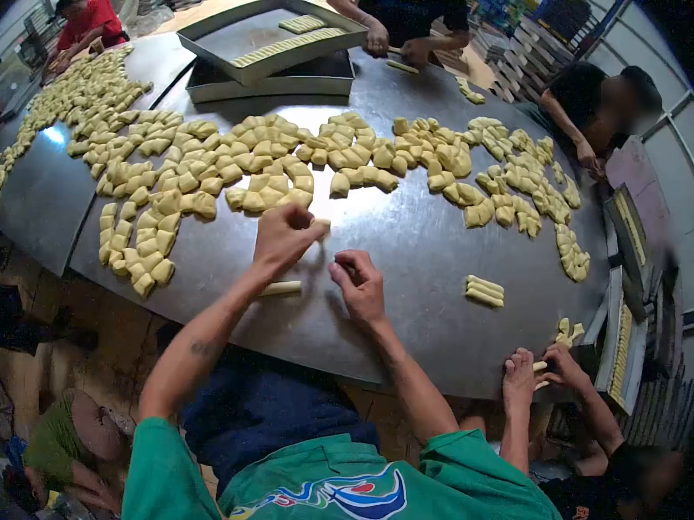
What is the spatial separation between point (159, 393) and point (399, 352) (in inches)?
12.88

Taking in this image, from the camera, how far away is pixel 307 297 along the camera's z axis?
434 mm

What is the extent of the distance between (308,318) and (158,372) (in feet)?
0.817

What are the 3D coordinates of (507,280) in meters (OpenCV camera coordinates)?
(0.355, 0.042, 0.512)

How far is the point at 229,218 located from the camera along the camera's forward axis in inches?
17.34

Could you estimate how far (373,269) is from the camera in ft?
1.338

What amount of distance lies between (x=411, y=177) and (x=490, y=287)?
0.279 m

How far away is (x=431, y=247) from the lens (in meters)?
0.500

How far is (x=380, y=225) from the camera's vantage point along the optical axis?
0.494m

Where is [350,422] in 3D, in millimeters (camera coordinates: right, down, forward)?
(10, 276, 394)

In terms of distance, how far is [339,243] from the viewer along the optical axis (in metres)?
0.472

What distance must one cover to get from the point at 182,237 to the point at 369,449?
1.653ft

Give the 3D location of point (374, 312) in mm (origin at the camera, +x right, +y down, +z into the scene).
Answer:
(40, 76, 380)

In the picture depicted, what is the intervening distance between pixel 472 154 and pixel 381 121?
254 millimetres

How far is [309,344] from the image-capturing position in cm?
40.4

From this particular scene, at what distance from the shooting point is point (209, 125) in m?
0.473

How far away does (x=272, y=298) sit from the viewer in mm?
416

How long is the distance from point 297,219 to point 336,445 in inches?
14.42
